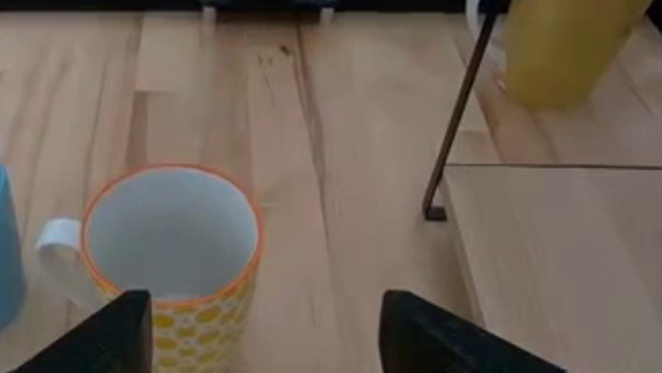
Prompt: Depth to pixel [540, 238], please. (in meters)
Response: Pixel [540, 238] sits about 0.409 meters away.

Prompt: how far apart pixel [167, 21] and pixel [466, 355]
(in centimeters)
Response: 57.1 centimeters

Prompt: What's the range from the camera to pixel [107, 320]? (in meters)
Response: 0.087 meters or so.

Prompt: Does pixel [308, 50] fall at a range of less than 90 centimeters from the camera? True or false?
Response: true

